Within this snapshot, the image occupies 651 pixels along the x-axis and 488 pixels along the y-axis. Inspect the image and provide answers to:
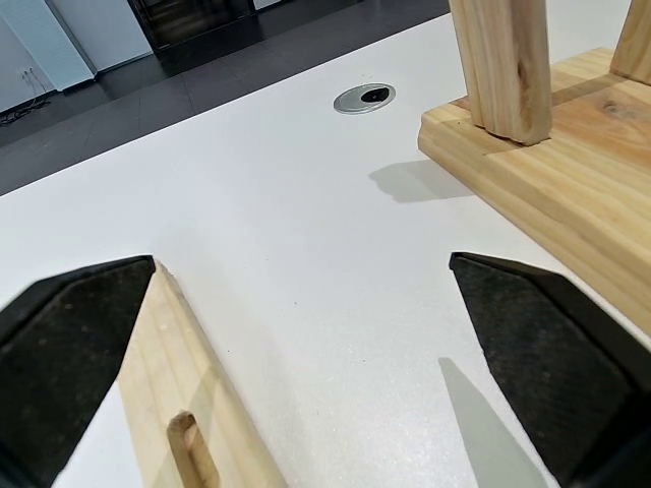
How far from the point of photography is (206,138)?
36.2cm

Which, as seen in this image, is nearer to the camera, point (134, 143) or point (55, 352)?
point (55, 352)

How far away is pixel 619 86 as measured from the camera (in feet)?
0.625

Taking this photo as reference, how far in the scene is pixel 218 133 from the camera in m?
0.363

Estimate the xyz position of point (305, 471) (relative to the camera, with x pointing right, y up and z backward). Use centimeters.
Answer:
(-0.6, -8.0, -11.5)

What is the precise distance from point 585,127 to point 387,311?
153mm

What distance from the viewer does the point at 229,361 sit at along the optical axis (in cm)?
15.5

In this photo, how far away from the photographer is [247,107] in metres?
0.396

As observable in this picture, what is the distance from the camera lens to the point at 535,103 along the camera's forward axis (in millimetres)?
152

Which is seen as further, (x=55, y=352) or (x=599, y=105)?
(x=599, y=105)

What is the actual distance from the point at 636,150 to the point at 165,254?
0.288 m

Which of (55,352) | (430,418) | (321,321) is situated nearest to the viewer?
(55,352)

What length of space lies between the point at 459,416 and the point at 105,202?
35.5 centimetres

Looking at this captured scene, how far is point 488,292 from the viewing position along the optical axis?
79 millimetres

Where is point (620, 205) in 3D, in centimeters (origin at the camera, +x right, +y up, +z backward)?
(12.8, 2.2, -13.1)

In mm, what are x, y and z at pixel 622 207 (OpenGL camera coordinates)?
(127, 21, -130)

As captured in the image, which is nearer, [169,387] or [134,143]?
[169,387]

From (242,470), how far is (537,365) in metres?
0.098

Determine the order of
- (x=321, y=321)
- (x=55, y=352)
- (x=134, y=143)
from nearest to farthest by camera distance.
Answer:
(x=55, y=352), (x=321, y=321), (x=134, y=143)

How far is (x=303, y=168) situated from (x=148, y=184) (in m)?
0.172

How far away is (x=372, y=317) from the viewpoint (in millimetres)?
153

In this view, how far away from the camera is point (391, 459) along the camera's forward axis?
113 mm

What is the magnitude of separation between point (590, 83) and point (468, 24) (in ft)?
0.389
